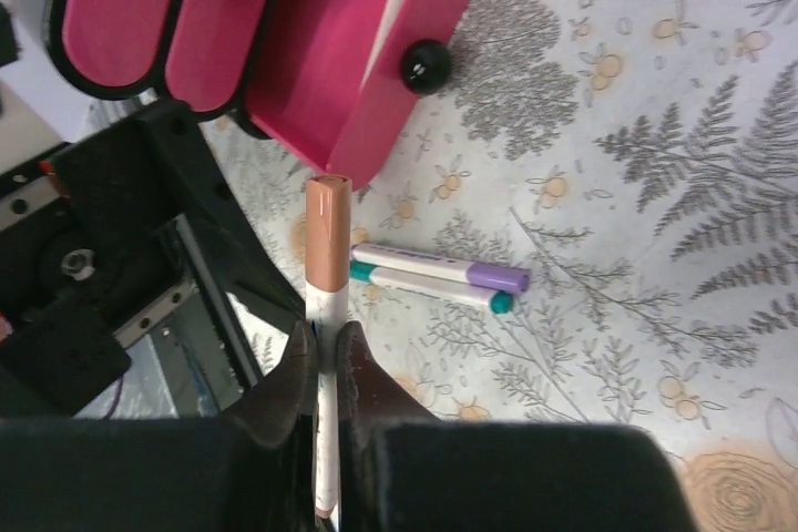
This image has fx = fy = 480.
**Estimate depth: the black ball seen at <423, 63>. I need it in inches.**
10.3 in

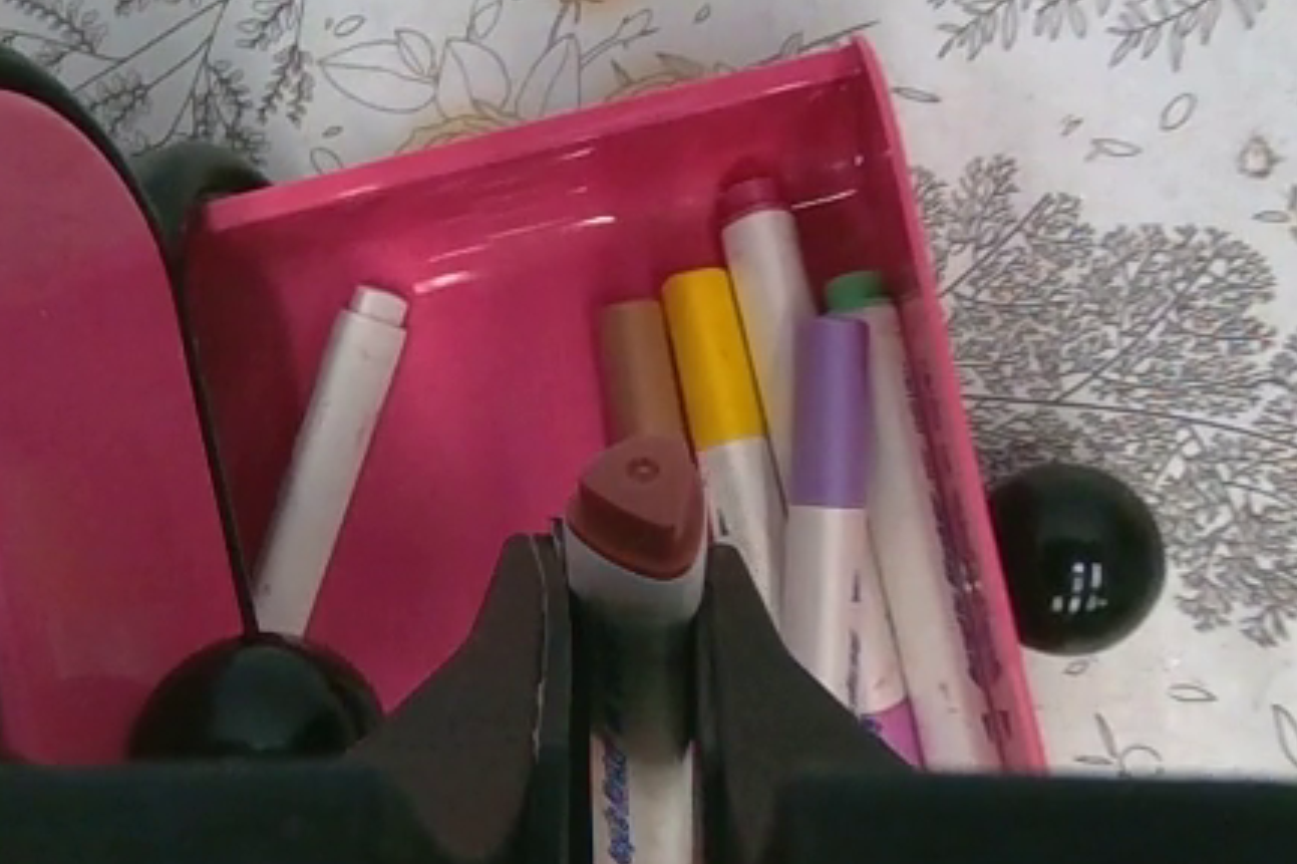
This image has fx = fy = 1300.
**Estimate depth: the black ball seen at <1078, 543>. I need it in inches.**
7.8 in

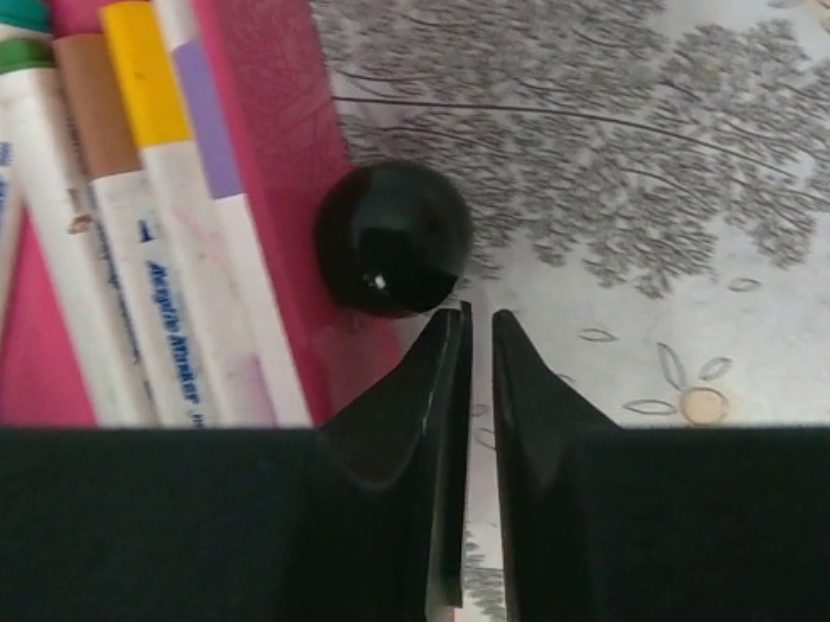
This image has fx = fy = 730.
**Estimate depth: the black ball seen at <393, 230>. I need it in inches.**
5.0 in

